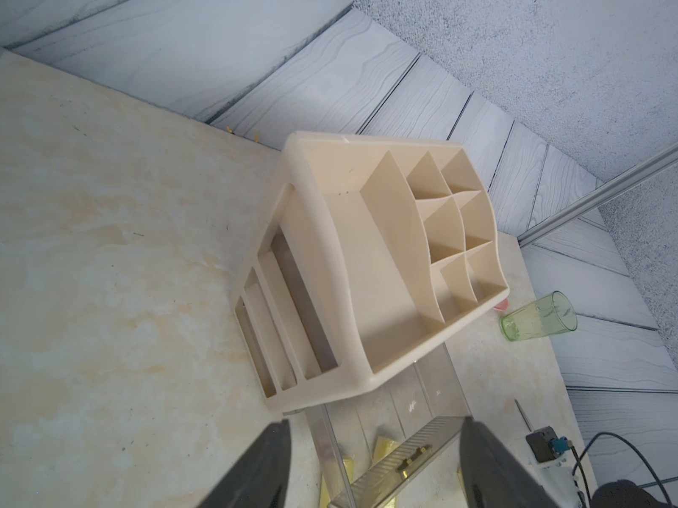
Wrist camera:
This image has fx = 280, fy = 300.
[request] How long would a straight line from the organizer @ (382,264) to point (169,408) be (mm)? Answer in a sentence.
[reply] The distance of the organizer @ (382,264) from point (169,408) is about 287 mm.
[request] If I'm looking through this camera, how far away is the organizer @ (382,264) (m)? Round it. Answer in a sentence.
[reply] Seen from the camera, the organizer @ (382,264) lies at a depth of 0.25 m.
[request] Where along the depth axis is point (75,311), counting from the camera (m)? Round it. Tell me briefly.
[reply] Measured from the camera, point (75,311) is 0.34 m away.
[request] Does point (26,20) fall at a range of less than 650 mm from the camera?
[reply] yep
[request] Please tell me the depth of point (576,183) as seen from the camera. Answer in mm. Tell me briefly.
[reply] Measured from the camera, point (576,183) is 684 mm away.
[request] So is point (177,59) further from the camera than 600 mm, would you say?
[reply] nope
